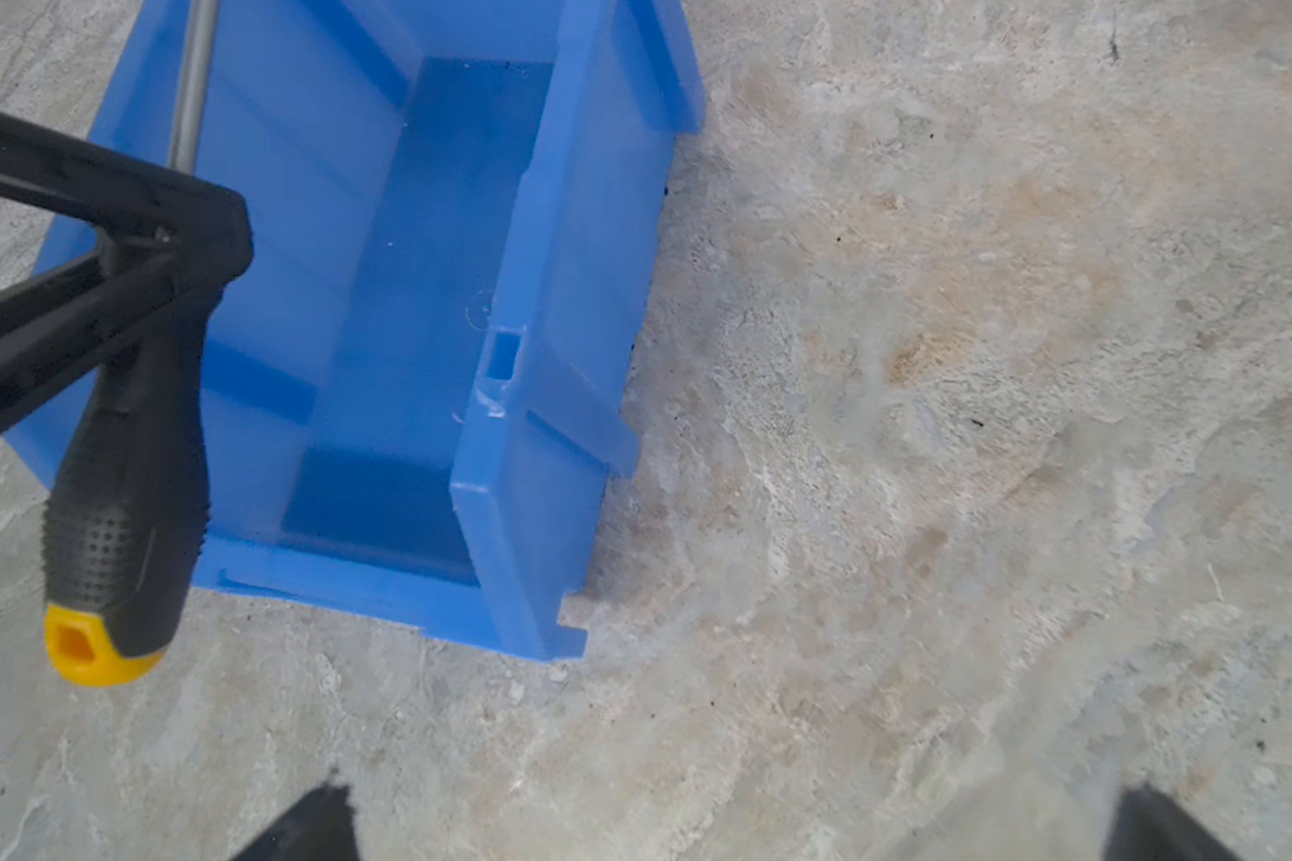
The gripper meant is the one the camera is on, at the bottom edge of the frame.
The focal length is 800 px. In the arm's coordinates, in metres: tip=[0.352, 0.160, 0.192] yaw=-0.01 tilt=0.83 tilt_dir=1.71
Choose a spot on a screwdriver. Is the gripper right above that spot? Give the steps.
Screwdriver: pixel (127, 509)
Where the gripper would land: (849, 744)
Gap right in the image ≈ -0.127 m
Gap up in the image ≈ 0.045 m
Image right, in the arm's axes = (cos(yaw), sin(yaw)) = (cos(-0.01), sin(-0.01)) = (1.000, -0.010)
Image up, in the arm's axes = (-sin(yaw), cos(yaw)) = (0.010, 1.000)
Move = gap right × image right + gap up × image up = -0.127 × (1.000, -0.010) + 0.045 × (0.010, 1.000) = (-0.127, 0.046) m
New position = tip + move = (0.352, 0.160) + (-0.127, 0.046) = (0.225, 0.206) m
Length of the move = √((-0.127)² + 0.046²) = 0.135 m
Lined up (within 0.02 m)? 0.135 ≥ 0.02, so no
